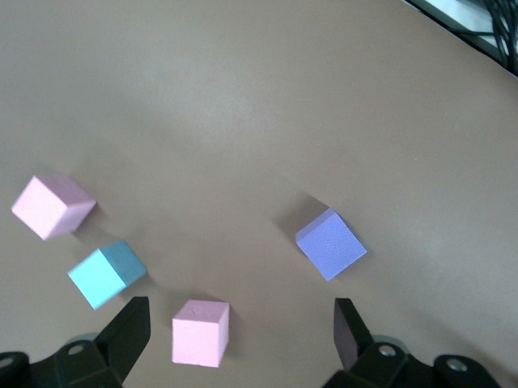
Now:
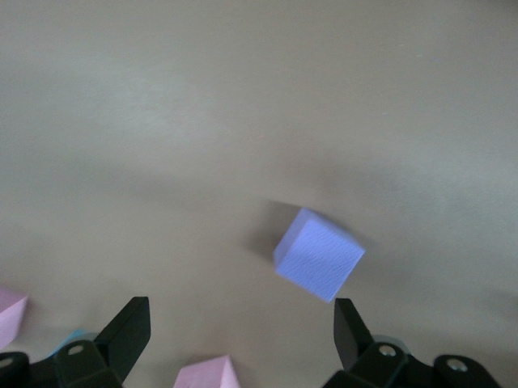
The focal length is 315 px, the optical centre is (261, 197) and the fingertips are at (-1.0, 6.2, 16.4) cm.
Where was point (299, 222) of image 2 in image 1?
[324, 216]
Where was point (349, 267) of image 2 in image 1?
[352, 258]
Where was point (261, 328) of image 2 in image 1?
[263, 290]
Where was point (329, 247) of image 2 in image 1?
[341, 239]
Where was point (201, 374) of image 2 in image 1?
[204, 307]
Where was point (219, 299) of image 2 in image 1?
[240, 256]
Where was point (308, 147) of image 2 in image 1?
[348, 164]
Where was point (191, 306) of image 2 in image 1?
[215, 254]
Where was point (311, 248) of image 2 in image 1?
[328, 236]
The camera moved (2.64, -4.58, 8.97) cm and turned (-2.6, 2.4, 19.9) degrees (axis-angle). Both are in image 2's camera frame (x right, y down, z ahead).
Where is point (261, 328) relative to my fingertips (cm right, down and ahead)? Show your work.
Match in image 1: (263, 290)
Lens distortion: small
Corrected for the turn = (263, 290) rotated by (2.6, -2.4, -19.9) degrees = (279, 271)
Parallax in y = 271 - 328 = -57 px
Pixels from centre = 271 - 197 = 74 px
Depth = (focal length × move down - pixels from centre × move ahead) / parallax = (315 × (-4.58) - 74 × 8.97) / (-57) = (-1442.7 - 663.78) / (-57) = -2106.48 / (-57) = 37.0 cm
Right of the camera ≈ -0.1 cm
Down from the camera ≈ 15.6 cm
From the fingertips = (right, down, depth) - fingertips = (-0.1, 15.6, 37.0) - (-1.0, 6.2, 16.4) = (0.9, 9.4, 20.6) cm
Between the fingers? no
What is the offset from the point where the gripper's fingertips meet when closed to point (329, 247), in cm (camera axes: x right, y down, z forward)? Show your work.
Match in image 1: (341, 239)
Lens distortion: small
Corrected for the turn = (341, 239) rotated by (2.6, -2.4, -19.9) degrees = (334, 197)
Parallax in y = 197 - 247 = -50 px
Pixels from centre = 197 - 197 = 0 px
Depth = (focal length × move down - pixels from centre × move ahead) / parallax = (315 × (-4.58) - 0 × 8.97) / (-50) = (-1442.7 - 0) / (-50) = -1442.7 / (-50) = 28.9 cm
Right of the camera = (x - centre x) × depth / focal length = (329 - 261) × 28.9 / 315 = 6.2 cm
Down from the camera = (y - centre y) × depth / focal length = (247 - 197) × 28.9 / 315 = 4.6 cm
From the fingertips = (right, down, depth) - fingertips = (6.2, 4.6, 28.9) - (-1.0, 6.2, 16.4) = (7.2, -1.6, 12.5) cm
Between the fingers? no
